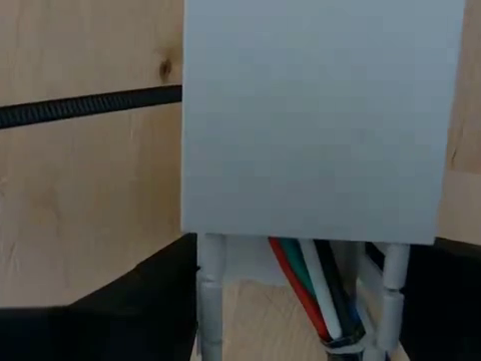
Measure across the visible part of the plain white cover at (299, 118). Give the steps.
Actual span ≈ 5.4 cm
Edges: (184, 116), (447, 121)
Apparent span = √((447 - 184)² + (121 - 116)²) = 263 px
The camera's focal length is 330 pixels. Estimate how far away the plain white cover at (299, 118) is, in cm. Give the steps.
Distance from the camera = focal length × actual span / apparent span = 330 × 5.4 / 263 = 6.8 cm
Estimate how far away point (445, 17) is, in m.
0.063
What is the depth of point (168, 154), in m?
0.110
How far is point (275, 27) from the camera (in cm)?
6.4
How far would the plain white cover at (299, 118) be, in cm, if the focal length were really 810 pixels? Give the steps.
Distance from the camera = focal length × actual span / apparent span = 810 × 5.4 / 263 = 16.6 cm
